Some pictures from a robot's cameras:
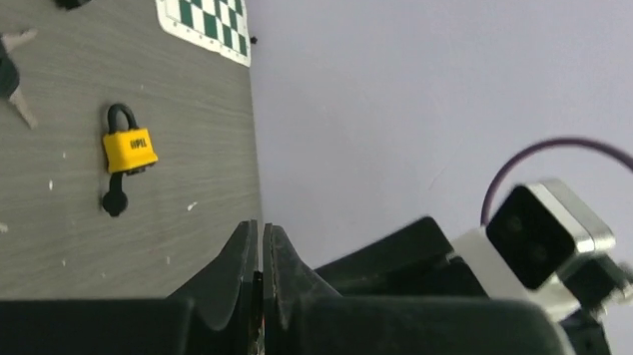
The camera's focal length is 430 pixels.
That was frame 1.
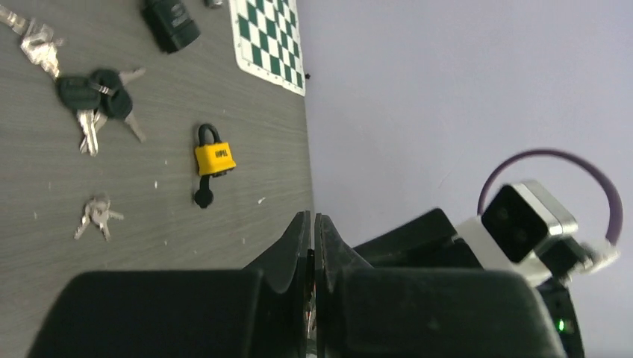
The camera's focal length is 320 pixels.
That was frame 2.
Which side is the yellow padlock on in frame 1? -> left
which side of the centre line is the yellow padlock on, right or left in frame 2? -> left
